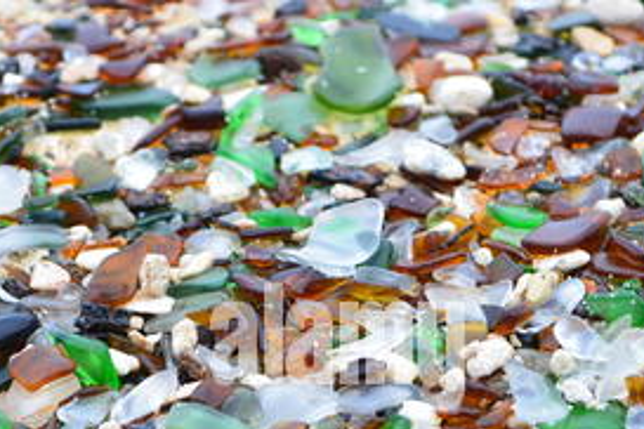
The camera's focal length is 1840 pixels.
Q1. is the point at (38, 324) more distant from the lens than the small round stone seen at (461, 93)
A1. No

Q2. The small round stone seen at (461, 93) from the point at (38, 324), distance? Answer in inches.
A2. 6.0 inches

Q3. Which one's nearer, the point at (564, 248) or the point at (239, 41)?
A3. The point at (564, 248)

Q4. I need to know if the point at (55, 418) is closer than 20 inches to the camera.
A4. Yes

